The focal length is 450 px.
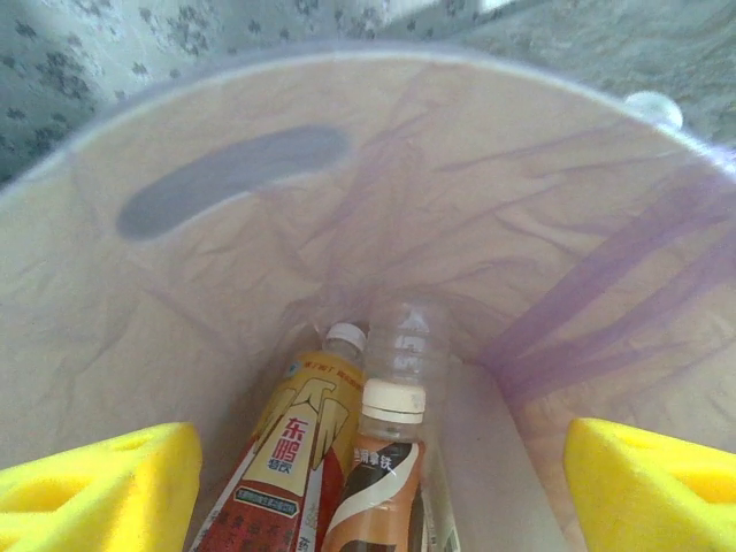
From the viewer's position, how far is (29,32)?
35.6 cm

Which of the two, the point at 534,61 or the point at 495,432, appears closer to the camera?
the point at 495,432

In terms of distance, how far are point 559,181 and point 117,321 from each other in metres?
0.17

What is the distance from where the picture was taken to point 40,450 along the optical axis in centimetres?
16.2

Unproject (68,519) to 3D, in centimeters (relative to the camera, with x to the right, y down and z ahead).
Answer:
(-3.9, 3.1, 5.8)

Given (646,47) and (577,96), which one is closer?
(577,96)

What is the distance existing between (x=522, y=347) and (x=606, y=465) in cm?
19.8

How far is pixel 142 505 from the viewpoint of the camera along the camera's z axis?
73 mm

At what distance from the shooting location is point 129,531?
0.227ft

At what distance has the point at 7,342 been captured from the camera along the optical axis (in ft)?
0.45

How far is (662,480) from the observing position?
0.06m

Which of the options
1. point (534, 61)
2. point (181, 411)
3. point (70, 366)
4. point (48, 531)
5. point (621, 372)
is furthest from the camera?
point (534, 61)

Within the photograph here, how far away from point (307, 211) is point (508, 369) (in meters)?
0.18

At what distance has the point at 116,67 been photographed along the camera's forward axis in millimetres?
409

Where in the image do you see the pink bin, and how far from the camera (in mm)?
[483, 230], 200 mm

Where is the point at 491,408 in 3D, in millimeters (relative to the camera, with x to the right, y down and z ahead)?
(80, 90, 307)

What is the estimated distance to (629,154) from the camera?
131 millimetres

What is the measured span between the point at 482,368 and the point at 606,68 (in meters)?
0.39
